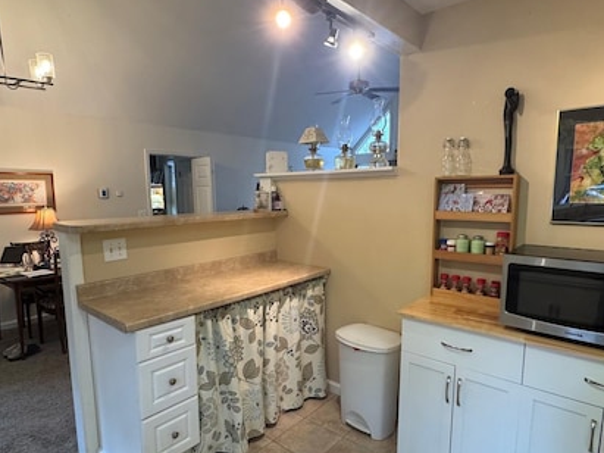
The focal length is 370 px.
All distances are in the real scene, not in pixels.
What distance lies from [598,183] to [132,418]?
2.37 meters

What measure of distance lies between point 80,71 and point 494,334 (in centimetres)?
448

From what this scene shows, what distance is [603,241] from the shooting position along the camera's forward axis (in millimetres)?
1739

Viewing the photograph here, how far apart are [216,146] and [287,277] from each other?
4189 mm

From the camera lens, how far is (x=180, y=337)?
175 cm

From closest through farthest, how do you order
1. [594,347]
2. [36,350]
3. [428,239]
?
[594,347] < [428,239] < [36,350]

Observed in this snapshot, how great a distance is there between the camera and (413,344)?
1861 mm

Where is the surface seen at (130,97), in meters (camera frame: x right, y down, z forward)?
(-2.12, -1.56, 4.62)

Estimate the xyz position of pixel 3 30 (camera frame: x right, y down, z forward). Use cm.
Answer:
(-258, -168, 325)

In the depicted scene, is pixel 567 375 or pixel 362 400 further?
pixel 362 400

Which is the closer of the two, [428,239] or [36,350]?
[428,239]

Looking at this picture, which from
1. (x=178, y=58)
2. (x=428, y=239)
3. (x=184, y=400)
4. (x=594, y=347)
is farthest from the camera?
(x=178, y=58)

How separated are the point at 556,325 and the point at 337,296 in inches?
54.9

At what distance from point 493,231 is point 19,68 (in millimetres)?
4282

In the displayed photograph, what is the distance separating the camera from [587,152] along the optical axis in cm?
175

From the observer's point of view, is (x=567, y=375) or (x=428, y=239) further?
(x=428, y=239)

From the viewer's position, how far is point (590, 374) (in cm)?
142

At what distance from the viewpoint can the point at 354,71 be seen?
19.9 ft

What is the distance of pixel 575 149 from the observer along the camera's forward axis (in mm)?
1779

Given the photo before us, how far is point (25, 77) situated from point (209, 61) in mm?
1925

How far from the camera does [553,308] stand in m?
1.55

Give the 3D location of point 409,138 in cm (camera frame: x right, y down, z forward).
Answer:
(64, -52, 230)

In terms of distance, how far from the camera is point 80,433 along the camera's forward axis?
2.01 meters
